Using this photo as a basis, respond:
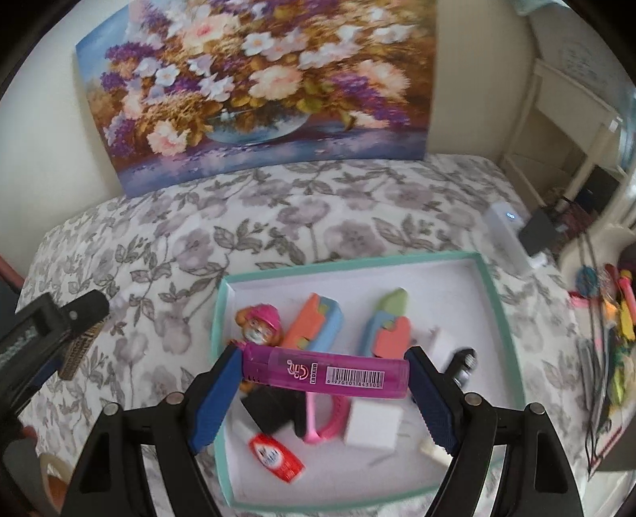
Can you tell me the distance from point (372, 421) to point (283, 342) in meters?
0.105

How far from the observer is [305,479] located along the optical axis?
0.157m

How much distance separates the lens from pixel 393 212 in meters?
0.320

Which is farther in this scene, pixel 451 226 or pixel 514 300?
pixel 451 226

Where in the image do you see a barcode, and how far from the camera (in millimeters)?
(332, 372), 101 millimeters

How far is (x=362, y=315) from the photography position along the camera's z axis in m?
0.244

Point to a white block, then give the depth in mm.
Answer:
(373, 428), 160 mm

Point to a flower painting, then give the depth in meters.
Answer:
(256, 87), 0.298 meters

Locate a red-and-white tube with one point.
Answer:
[277, 458]

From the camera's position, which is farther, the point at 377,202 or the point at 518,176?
the point at 518,176

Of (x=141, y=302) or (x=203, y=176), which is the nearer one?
(x=141, y=302)

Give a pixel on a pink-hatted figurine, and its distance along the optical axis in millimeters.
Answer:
(260, 324), 212 millimeters

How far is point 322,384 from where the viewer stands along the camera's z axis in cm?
10.0

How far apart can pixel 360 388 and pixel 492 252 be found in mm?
301

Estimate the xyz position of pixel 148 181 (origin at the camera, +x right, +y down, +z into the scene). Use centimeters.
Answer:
(-33.5, -16.2, 38.9)

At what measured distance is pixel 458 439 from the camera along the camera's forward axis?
51mm

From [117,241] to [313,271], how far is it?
37.8cm

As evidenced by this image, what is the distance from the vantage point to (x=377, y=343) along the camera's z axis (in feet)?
0.683

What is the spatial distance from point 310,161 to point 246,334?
0.308 m

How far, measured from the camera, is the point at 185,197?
37.8 cm

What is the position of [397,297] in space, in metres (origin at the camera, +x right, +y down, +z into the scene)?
(0.080, 0.039, 0.238)

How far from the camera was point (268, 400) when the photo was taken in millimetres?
177
